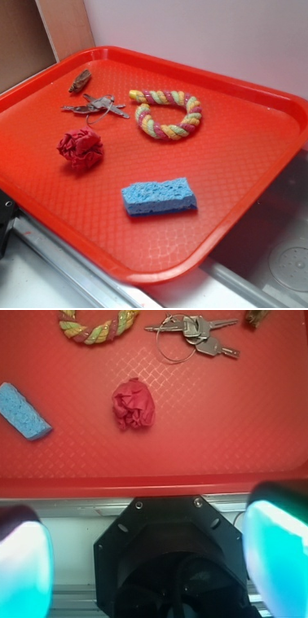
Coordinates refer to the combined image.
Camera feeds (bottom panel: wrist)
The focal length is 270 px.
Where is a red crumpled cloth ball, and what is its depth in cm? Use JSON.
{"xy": [132, 403], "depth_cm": 24.2}
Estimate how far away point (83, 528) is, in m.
0.275
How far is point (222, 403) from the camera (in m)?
0.286
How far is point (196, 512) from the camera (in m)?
0.260
